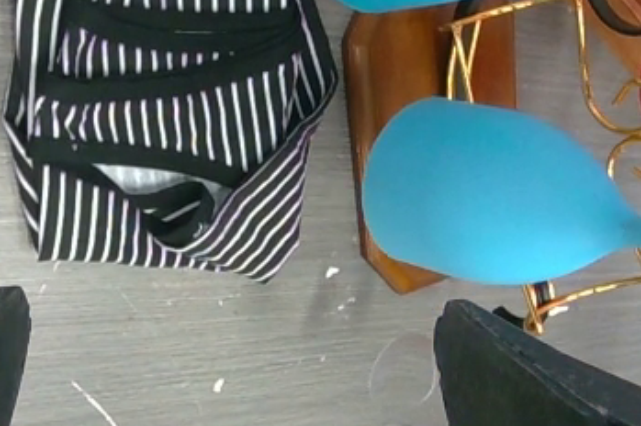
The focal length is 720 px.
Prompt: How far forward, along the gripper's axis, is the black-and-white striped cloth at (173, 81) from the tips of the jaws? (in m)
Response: approx. 0.226 m

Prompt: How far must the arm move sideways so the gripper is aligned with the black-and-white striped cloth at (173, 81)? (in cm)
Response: left by 3.5 cm

